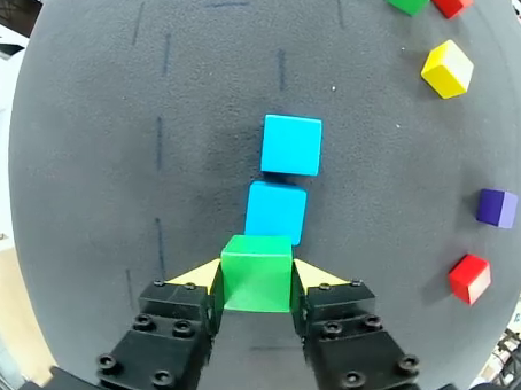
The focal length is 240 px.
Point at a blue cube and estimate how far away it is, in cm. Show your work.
Pixel: (293, 138)
Edges: (262, 142), (321, 147)
Apparent size = sqrt((321 - 262)**2 + (147 - 142)**2) = 59 px
Real size ~ 3.1 cm
Distance = focal length * real size / apparent size = 240 * 3.1 / 59 = 12.6 cm
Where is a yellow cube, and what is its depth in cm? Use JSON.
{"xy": [448, 68], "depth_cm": 11.8}
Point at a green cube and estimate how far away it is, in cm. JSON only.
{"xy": [254, 263], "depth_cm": 9.7}
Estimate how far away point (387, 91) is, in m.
0.149
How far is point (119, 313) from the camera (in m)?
0.162
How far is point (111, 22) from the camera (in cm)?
15.7
